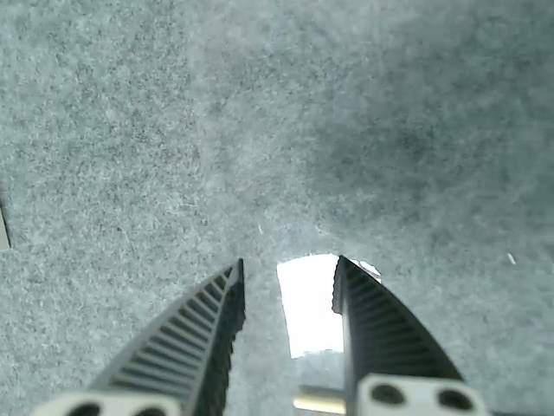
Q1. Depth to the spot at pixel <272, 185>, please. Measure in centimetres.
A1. 17.2 centimetres

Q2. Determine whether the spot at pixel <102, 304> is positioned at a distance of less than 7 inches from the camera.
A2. no

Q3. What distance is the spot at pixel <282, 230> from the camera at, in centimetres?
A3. 17.4 centimetres

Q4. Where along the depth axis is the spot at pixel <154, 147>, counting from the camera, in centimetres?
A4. 18.8 centimetres

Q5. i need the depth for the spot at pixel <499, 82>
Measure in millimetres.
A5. 139 millimetres

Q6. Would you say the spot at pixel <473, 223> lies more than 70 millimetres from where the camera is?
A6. yes

